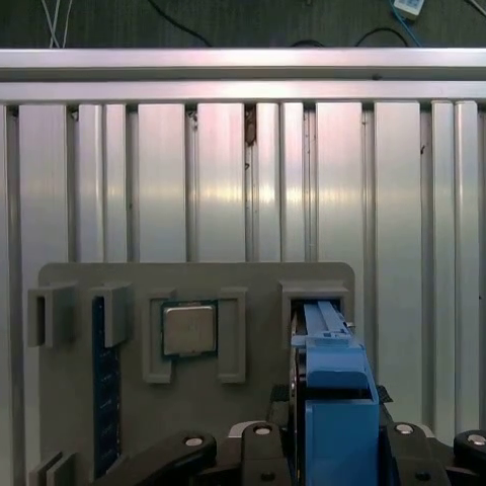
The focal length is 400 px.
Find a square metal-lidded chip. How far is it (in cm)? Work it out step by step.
Location: (187, 323)
Edges: (163, 330), (215, 330)
Size in the image = 215 − 163 = 52 px
Actual size ≈ 3.2 cm
Depth = focal length × actual size / size in the image = 400 × 3.2 / 52 = 24.6 cm
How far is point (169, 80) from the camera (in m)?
0.273
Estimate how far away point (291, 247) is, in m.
0.272
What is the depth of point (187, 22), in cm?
110.1
